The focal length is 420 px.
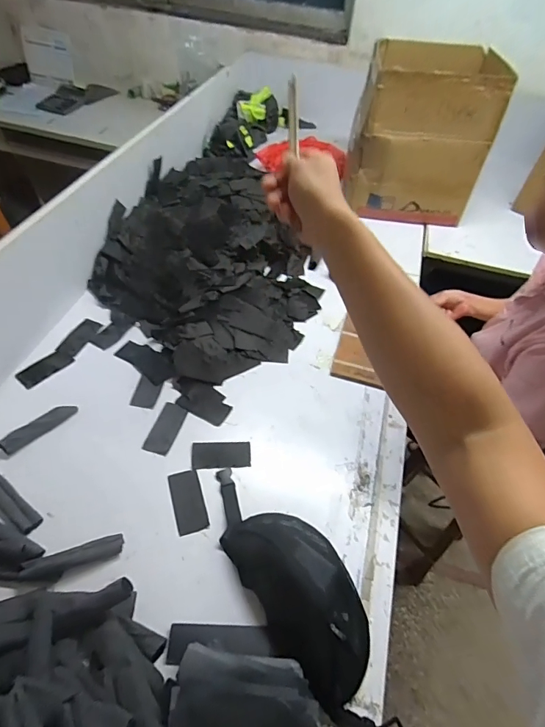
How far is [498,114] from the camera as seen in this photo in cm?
118.2

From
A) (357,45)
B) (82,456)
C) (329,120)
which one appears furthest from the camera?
(329,120)

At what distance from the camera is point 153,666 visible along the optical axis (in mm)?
607

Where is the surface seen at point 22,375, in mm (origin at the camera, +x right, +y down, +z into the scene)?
(-561, 27, 939)

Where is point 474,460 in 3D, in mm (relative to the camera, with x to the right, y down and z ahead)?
(140, 67, 290)

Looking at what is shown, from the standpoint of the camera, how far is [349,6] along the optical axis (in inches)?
66.94

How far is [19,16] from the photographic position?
199.9 centimetres

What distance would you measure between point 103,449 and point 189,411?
7.25 inches

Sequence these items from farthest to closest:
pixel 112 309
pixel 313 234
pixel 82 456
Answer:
pixel 112 309 → pixel 82 456 → pixel 313 234

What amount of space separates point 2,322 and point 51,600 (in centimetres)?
56.6

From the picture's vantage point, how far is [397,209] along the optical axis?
1.445m

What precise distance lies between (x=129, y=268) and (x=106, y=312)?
146mm

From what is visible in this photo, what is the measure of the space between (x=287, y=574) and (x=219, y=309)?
2.049ft

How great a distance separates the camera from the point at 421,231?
1435 millimetres

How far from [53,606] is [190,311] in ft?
2.108

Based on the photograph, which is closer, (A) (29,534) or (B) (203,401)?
(A) (29,534)

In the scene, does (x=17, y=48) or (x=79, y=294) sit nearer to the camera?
(x=79, y=294)

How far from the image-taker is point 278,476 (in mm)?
835

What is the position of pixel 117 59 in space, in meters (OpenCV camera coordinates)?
(-0.758, -1.490, 2.052)

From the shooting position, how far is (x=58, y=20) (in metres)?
1.981

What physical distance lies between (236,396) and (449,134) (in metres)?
1.012

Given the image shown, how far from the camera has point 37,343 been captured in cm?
98.1

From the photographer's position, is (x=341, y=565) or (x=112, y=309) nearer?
(x=341, y=565)
